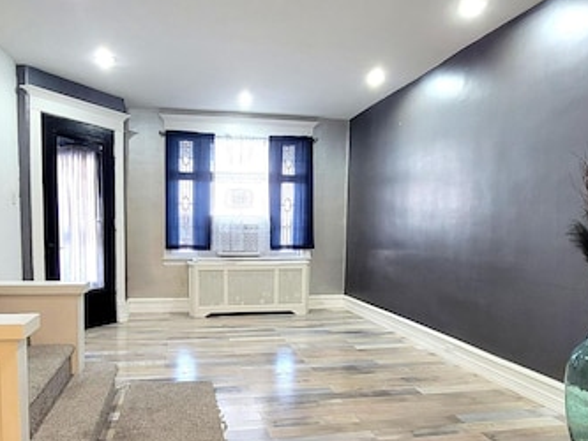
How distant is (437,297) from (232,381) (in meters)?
1.99

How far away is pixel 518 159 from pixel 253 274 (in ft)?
10.7

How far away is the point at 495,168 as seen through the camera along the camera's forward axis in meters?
3.29

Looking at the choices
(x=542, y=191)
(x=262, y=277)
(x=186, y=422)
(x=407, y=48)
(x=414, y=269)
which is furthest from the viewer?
(x=262, y=277)

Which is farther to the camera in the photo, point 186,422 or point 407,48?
point 407,48

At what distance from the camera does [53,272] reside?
4091 mm

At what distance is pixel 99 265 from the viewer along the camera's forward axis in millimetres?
4732

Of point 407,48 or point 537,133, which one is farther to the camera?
point 407,48

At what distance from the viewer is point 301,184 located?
582 cm

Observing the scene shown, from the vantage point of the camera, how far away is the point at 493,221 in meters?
3.26

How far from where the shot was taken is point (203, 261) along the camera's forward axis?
17.2 ft

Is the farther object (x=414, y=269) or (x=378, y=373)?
(x=414, y=269)

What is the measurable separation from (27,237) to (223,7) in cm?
262

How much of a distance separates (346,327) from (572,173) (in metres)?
2.86

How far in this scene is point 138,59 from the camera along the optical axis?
12.4ft

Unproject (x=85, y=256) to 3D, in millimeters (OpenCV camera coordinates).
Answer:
(-2266, 406, 4549)

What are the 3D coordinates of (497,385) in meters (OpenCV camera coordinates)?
(1.43, 1.18, 3.07)

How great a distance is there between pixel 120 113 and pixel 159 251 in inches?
66.7

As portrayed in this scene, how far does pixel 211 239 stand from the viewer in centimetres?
553

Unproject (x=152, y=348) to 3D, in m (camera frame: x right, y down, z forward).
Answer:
(-1.31, 1.19, 3.83)

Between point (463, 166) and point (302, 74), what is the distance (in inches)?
67.3

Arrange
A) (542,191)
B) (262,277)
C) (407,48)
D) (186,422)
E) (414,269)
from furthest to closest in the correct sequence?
1. (262,277)
2. (414,269)
3. (407,48)
4. (542,191)
5. (186,422)

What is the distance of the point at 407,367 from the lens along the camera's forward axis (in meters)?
3.46
